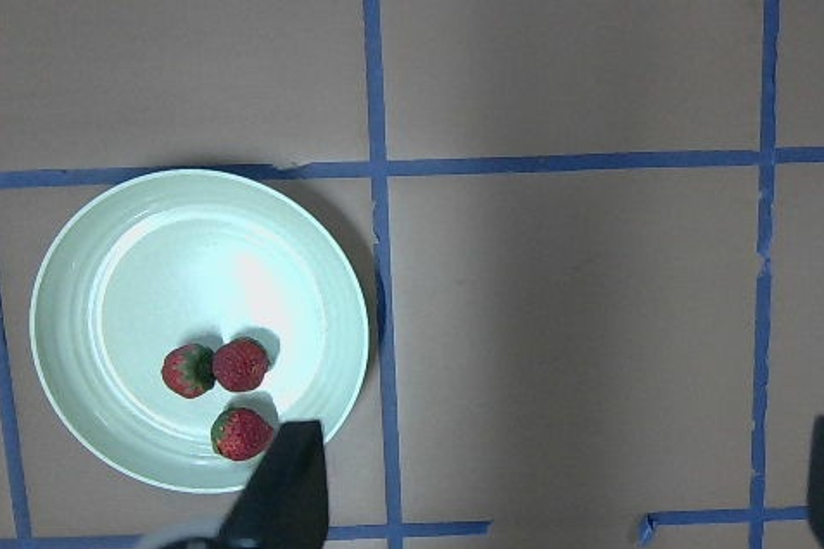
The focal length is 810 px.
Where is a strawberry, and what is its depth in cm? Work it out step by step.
Location: (239, 434)
Edge pixels: (225, 456), (254, 413)
Apparent span = √((254 - 225)² + (456 - 413)²) = 52 px
Physical span ≈ 2.9 cm
Depth = focal length · physical span / apparent span = 810 · 2.9 / 52 = 45.2 cm
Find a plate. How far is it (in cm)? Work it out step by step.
Location: (177, 258)
Edge pixels: (54, 405), (338, 249)
Apparent span = √((338 - 54)² + (405 - 249)²) = 324 px
Physical span ≈ 19.0 cm
Depth = focal length · physical span / apparent span = 810 · 19.0 / 324 = 47.5 cm
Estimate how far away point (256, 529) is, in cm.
11.1
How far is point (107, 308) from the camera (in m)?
0.484
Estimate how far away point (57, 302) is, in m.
0.472
